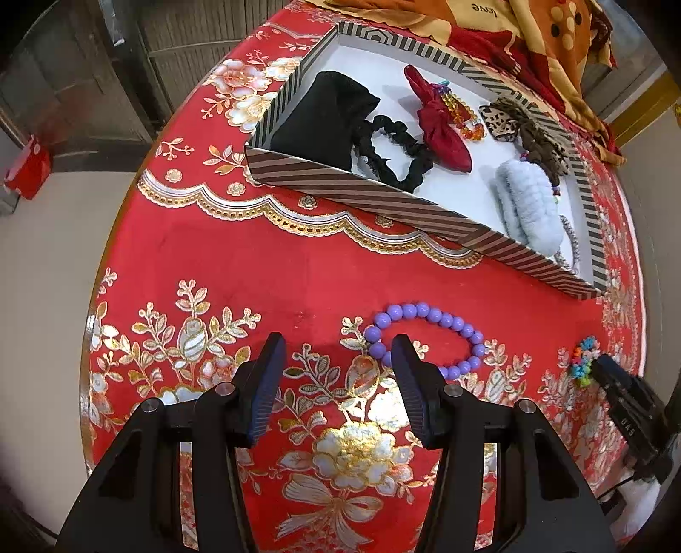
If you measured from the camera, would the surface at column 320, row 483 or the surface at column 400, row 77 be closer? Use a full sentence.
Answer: Between the surface at column 320, row 483 and the surface at column 400, row 77, the lens is nearest to the surface at column 320, row 483.
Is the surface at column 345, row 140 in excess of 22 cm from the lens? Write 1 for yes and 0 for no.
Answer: 0
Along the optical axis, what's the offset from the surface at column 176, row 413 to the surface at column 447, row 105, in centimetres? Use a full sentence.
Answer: From the viewpoint, the surface at column 447, row 105 is farther than the surface at column 176, row 413 by approximately 11.5 cm.
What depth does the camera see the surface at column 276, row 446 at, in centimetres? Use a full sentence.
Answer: The surface at column 276, row 446 sits 12.9 cm from the camera.
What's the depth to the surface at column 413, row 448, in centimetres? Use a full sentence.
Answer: The distance from the camera to the surface at column 413, row 448 comes out to 13.9 cm.
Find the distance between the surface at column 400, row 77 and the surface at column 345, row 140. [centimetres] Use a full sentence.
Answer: The estimated distance from the surface at column 345, row 140 to the surface at column 400, row 77 is 14.8 cm.
